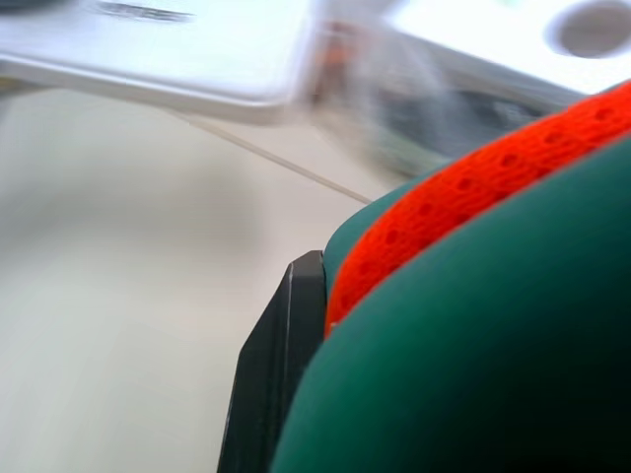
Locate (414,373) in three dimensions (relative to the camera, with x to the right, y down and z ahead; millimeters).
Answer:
(16, 22, 60)

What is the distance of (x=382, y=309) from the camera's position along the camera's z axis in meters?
0.068

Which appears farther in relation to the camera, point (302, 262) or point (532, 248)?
point (302, 262)

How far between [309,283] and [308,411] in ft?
0.079

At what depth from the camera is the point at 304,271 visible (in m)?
0.083

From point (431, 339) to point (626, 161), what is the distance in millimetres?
40

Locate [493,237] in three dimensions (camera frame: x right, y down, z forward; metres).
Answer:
(0.030, 0.000, 0.063)

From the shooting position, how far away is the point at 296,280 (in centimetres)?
7.9

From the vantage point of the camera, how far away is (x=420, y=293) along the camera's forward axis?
0.065 m

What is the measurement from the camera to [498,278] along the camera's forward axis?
6.0cm

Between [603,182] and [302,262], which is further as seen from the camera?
[302,262]

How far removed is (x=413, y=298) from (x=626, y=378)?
0.032 meters

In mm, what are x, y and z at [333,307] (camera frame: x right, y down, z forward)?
(5, 14, 75)

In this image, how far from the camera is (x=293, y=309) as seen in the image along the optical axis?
0.243ft

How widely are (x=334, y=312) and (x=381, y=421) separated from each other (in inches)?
0.85

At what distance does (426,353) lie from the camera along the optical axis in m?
0.061

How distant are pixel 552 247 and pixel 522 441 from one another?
0.030m

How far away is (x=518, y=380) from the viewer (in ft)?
0.193

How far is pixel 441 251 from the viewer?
0.068 m
